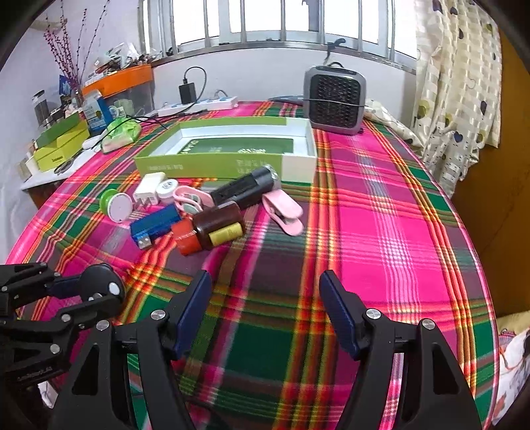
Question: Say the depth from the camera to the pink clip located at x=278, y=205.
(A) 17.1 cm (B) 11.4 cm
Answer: A

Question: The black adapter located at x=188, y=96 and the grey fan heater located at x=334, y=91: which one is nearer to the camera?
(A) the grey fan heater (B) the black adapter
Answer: A

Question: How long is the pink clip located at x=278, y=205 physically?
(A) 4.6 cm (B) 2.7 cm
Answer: A

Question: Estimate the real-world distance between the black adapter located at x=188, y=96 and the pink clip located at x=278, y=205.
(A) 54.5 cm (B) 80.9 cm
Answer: A

